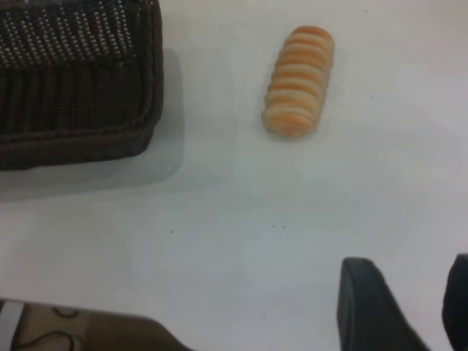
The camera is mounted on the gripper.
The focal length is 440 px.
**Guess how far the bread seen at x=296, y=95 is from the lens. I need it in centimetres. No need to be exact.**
About 47 cm.

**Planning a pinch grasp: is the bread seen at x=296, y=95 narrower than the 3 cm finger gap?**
No.

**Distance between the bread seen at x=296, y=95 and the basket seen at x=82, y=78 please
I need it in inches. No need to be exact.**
About 10 in.

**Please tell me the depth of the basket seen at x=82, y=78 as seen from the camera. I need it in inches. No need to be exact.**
About 21 in.

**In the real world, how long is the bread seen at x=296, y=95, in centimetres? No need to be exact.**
About 13 cm.

